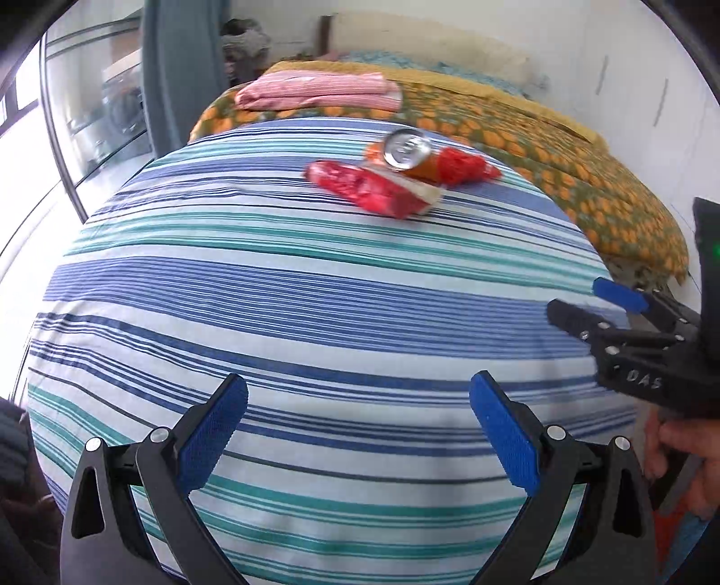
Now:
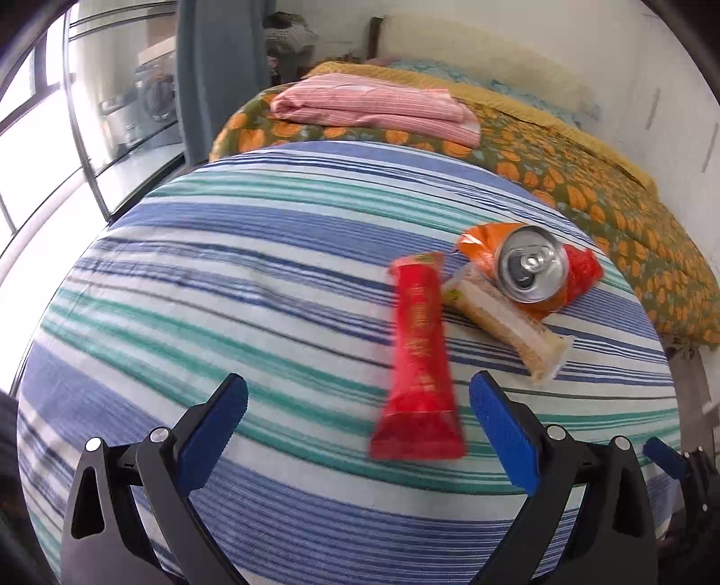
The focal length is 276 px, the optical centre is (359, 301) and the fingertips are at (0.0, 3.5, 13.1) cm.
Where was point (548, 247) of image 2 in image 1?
[414, 139]
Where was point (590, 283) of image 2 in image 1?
[479, 175]
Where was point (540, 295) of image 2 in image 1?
[411, 164]
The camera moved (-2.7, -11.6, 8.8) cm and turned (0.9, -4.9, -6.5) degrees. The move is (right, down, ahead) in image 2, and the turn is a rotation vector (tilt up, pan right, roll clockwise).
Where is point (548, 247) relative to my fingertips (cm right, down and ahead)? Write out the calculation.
Match in image 1: (414, 139)
Lens distortion: too large to triangulate
Estimated depth ≈ 14.8 cm
Right of the camera ≈ 12.5 cm
Down from the camera ≈ -3.5 cm
From the fingertips = (right, down, depth) - fingertips = (12.5, -3.5, 14.8) - (0.0, 3.5, 13.1) = (12.5, -7.0, 1.7) cm
Would the fingertips close on that exact spot? no
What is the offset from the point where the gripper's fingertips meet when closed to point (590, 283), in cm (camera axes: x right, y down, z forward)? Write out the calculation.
Match in image 1: (479, 175)
Lens distortion: too large to triangulate
Estimated depth ≈ 18.6 cm
Right of the camera ≈ 21.2 cm
Down from the camera ≈ -1.6 cm
From the fingertips = (right, down, depth) - fingertips = (21.2, -1.6, 18.6) - (0.0, 3.5, 13.1) = (21.2, -5.1, 5.5) cm
Would the fingertips close on that exact spot? no
